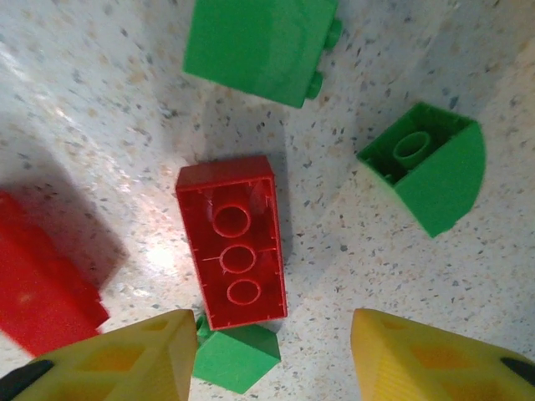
Sweeping the red lego at (227, 198) away from the green lego at (428, 156) means moving it which way in the image, right or left?
left
Suppose a pointer is wrongly resting on the red lego at (227, 198) instead of the green lego at (428, 156). To fix it, should it slide left or right in the picture?
right
